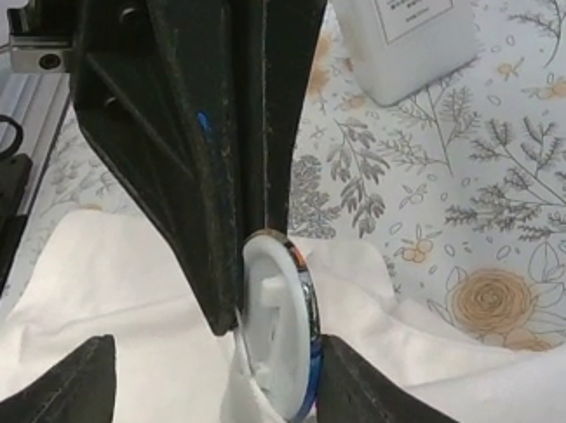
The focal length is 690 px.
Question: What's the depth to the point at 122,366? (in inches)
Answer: About 15.8 in.

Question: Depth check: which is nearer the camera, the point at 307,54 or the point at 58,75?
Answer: The point at 307,54, it seems.

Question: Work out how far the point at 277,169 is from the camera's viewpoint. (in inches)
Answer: I'd say 6.3 in.

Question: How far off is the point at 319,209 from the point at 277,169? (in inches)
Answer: Roughly 10.9 in in a straight line.

